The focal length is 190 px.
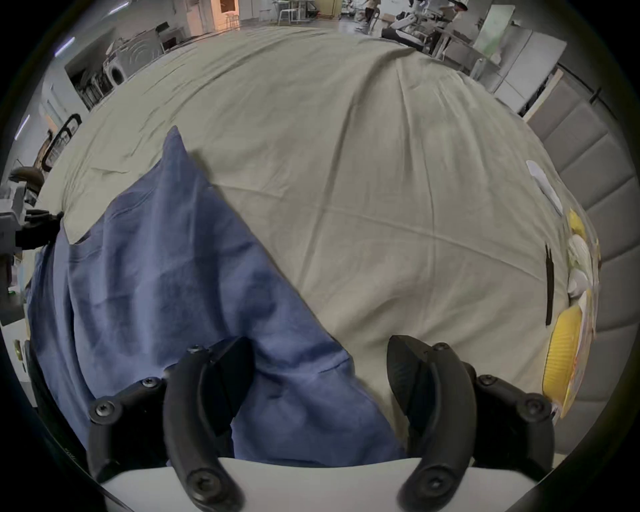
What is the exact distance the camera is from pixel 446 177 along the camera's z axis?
0.403 feet

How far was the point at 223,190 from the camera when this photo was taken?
0.387ft

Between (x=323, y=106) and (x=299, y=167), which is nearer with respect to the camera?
(x=299, y=167)

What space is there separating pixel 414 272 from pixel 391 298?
20 mm

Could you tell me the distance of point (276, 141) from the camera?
11.7cm

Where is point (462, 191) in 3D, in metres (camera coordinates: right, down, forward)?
(0.116, -0.053, 0.121)

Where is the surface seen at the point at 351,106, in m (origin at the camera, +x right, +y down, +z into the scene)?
(0.028, -0.136, 0.136)

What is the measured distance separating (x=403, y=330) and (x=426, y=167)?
12.0cm

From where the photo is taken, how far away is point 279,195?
10.8 cm

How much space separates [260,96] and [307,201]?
0.449 ft

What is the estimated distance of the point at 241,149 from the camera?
0.117 metres

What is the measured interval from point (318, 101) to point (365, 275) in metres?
0.157

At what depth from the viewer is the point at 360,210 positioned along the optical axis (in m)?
0.107

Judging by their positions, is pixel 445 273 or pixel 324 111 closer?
pixel 445 273

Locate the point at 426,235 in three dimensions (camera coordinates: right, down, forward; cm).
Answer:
(6.7, -1.3, 10.7)

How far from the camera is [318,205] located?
106 mm

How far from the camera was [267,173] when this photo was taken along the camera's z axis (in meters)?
0.111

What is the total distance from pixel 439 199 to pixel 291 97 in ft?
0.517

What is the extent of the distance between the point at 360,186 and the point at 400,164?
4.2cm

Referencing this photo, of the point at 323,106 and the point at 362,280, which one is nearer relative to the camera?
the point at 362,280

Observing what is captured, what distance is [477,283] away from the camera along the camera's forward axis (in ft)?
0.334
